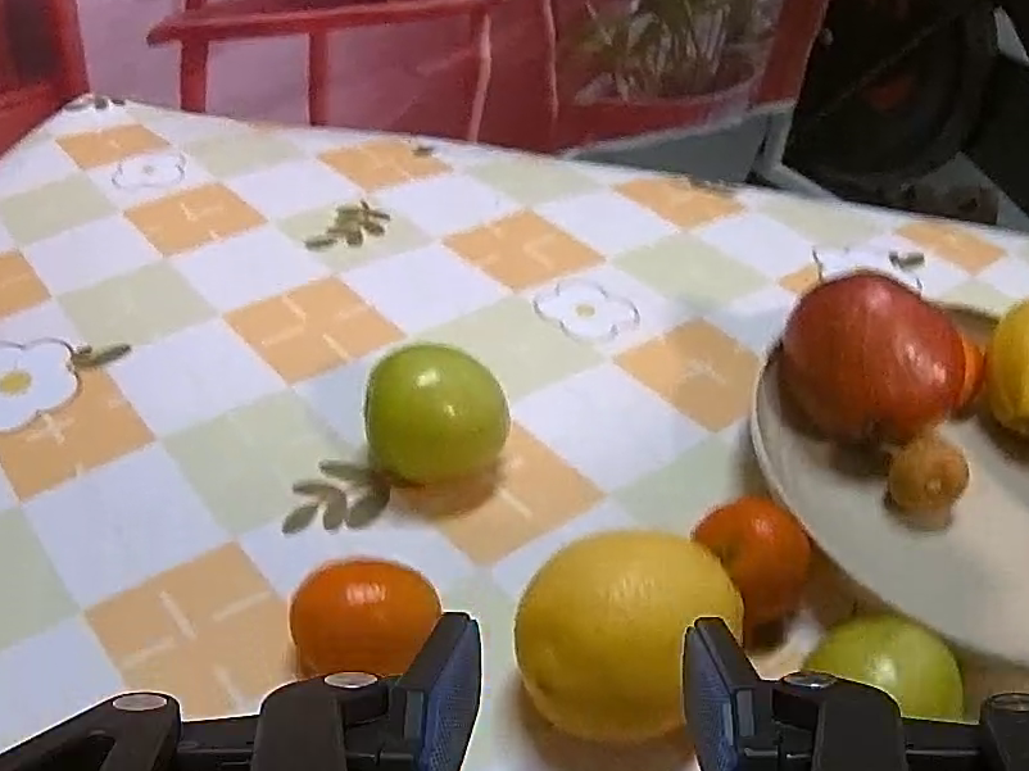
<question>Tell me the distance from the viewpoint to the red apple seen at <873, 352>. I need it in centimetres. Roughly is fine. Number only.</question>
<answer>32</answer>
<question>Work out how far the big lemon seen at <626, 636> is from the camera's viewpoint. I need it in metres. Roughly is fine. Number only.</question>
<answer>0.22</answer>
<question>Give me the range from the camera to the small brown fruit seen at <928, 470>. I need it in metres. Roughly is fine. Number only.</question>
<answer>0.31</answer>
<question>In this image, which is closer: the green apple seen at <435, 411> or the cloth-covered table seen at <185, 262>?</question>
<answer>green apple</answer>
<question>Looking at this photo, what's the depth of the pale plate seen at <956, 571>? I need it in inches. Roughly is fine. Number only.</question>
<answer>12</answer>
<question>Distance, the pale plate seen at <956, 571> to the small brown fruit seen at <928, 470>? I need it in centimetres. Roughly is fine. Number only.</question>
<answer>4</answer>
